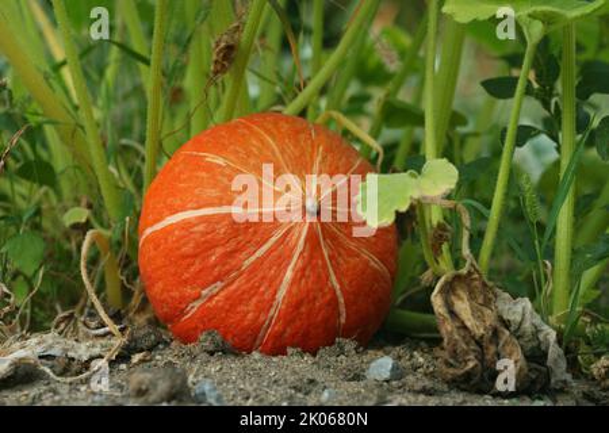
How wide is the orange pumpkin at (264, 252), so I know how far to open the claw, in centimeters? about 20.0 cm
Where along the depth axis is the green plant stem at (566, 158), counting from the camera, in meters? about 1.267 m
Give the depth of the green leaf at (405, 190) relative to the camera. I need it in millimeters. about 1082 mm
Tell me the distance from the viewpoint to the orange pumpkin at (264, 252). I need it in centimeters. about 122.5 cm
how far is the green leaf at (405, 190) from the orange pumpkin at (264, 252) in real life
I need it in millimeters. about 181 mm
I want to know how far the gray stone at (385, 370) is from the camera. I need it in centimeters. about 117.8 cm
